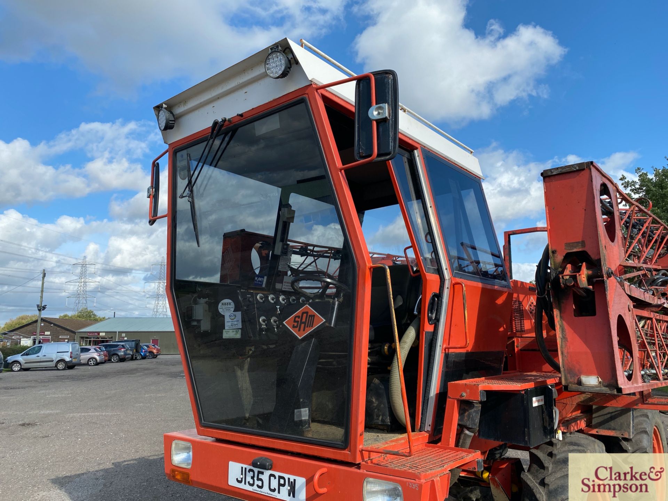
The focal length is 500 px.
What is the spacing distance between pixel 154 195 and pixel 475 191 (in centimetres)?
250

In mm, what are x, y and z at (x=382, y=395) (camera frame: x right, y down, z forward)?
(293, 865, 3006)

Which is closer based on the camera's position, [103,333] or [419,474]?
[419,474]

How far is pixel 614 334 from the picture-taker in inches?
117

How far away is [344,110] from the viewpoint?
115 inches

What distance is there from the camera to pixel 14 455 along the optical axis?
24.1 feet

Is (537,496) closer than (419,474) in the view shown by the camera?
No

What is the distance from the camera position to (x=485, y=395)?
2.76 m

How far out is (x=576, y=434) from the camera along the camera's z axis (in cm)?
344

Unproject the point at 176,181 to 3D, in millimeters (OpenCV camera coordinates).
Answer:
(-1134, -500, 3617)

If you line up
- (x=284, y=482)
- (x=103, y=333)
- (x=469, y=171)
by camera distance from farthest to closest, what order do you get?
(x=103, y=333) > (x=469, y=171) > (x=284, y=482)

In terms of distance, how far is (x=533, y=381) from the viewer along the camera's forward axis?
292 centimetres

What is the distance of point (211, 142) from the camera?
333cm

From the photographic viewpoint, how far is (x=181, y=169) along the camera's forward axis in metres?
3.58

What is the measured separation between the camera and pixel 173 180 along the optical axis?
12.0 feet

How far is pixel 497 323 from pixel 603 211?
1077 mm

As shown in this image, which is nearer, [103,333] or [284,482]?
[284,482]

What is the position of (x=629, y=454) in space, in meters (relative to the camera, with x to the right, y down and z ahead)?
(2.20, 1.52, 3.73)

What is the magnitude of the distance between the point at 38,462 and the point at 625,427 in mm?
7189

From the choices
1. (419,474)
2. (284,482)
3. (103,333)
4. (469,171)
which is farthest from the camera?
(103,333)

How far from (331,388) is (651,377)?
8.13 feet

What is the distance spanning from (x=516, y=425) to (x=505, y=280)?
4.73 feet

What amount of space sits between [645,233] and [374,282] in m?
2.44
